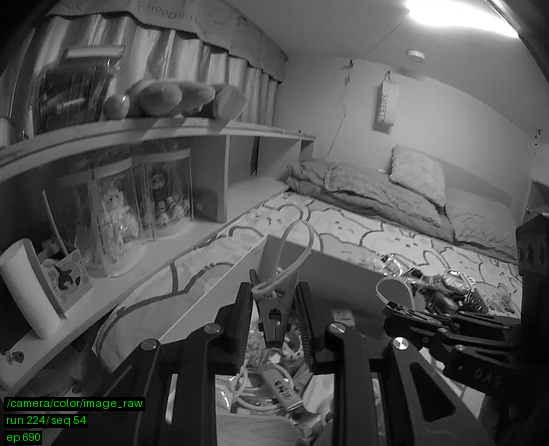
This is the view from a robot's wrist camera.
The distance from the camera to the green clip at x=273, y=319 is 4.1 inches.
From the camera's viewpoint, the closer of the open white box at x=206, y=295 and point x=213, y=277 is the open white box at x=206, y=295.
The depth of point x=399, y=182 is 38.6 inches.
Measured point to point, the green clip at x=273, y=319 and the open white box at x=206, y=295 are 5.4 inches apart.
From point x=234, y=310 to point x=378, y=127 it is 57.9 inches.
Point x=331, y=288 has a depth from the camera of 13.9 inches.
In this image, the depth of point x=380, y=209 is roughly 36.2 inches.
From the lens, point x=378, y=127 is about 44.7 inches away.
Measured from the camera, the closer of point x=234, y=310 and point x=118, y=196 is point x=234, y=310.
